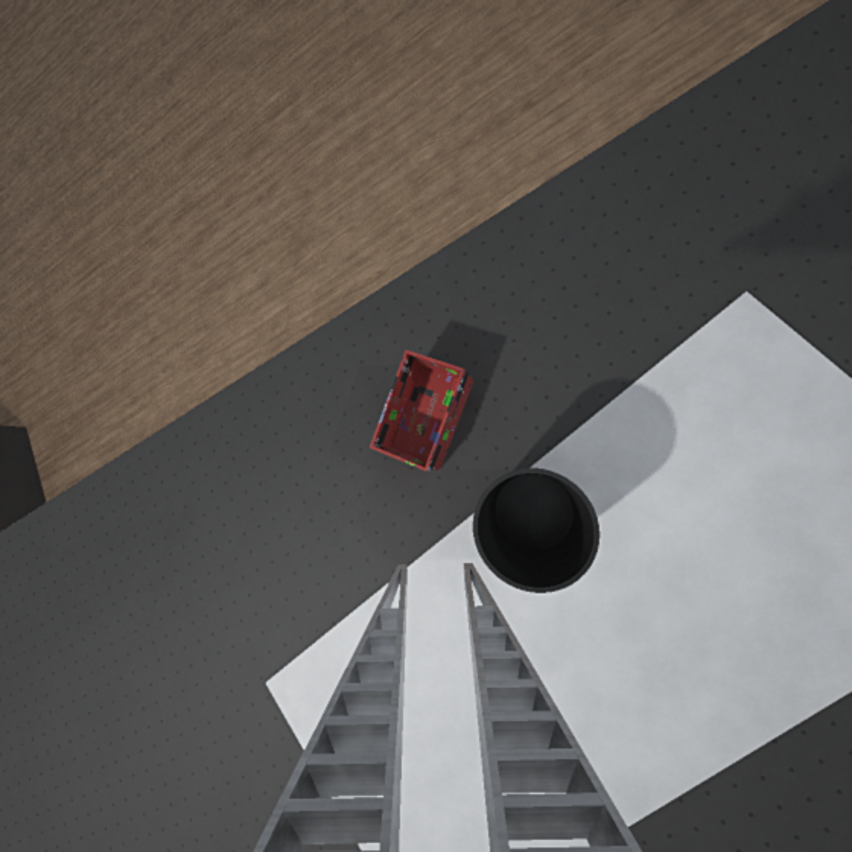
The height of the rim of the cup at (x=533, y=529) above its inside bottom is 10 centimetres.
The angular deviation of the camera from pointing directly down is 16 degrees.
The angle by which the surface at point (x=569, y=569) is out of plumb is 2 degrees.
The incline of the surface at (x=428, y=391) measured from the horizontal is 0 degrees.
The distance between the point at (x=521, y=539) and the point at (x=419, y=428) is 15 centimetres.
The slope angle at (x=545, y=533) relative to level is 0 degrees.
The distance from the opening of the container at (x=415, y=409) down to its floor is 5 centimetres.
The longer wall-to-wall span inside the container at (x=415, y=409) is 9 centimetres.
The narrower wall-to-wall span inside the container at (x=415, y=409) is 6 centimetres.
